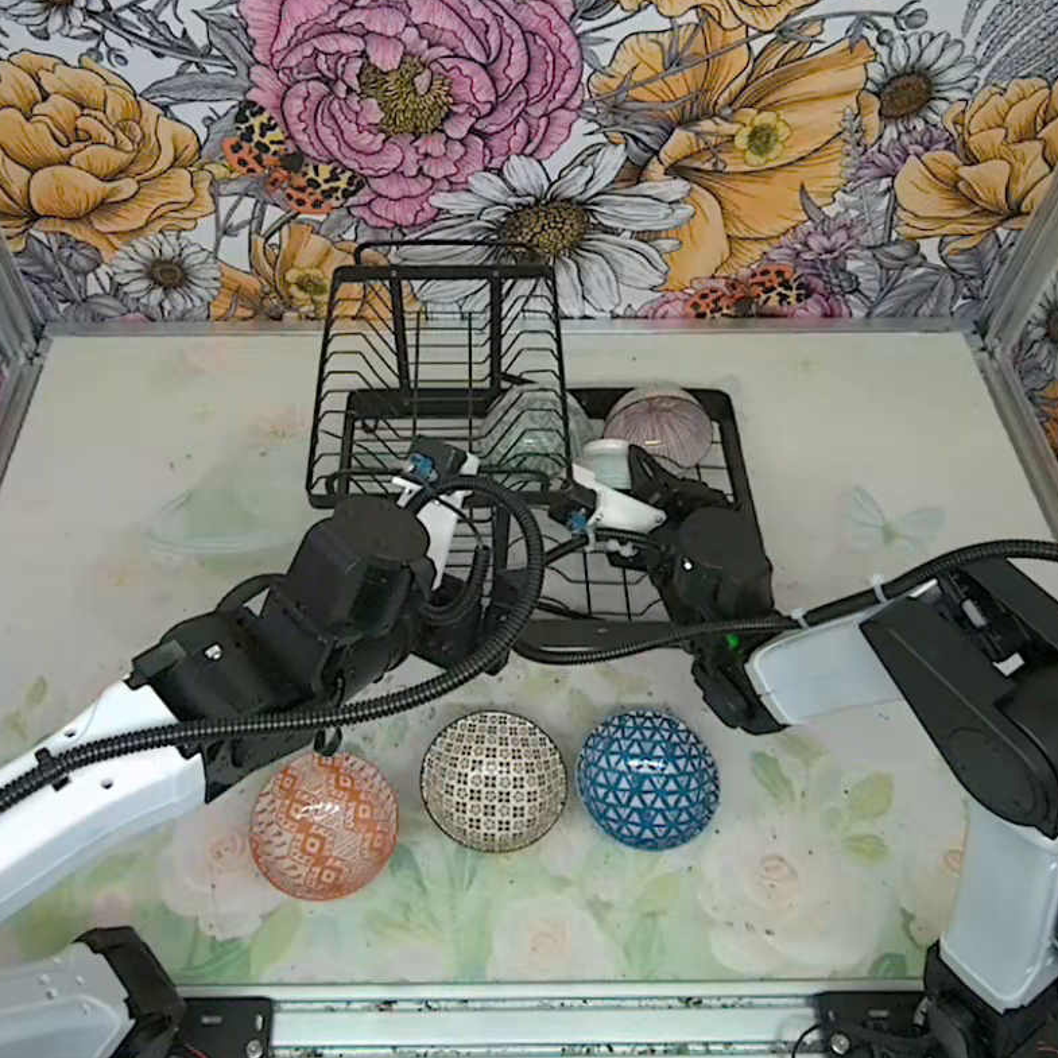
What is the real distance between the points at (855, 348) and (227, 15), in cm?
81.0
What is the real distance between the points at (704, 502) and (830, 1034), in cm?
40.6
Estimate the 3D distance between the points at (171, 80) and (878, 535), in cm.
85.1
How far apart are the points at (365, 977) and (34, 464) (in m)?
0.643
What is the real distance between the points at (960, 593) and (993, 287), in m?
0.788
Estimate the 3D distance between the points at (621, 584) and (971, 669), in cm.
47.5
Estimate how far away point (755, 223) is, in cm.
116.3
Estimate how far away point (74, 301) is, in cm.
125.3
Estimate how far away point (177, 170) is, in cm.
111.0
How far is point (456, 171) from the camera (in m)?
1.113
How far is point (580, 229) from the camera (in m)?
1.179
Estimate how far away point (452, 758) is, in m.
0.866
